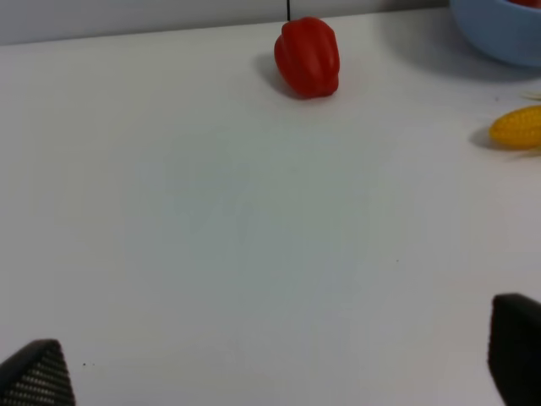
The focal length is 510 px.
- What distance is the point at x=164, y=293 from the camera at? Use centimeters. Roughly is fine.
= 41
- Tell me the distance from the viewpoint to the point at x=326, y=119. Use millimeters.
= 537
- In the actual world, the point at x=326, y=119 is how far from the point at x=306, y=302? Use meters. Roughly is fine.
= 0.22
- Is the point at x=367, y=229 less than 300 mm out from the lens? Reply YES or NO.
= NO
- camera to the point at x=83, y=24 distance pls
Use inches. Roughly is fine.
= 27
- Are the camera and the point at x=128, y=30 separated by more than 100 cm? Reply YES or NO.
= NO
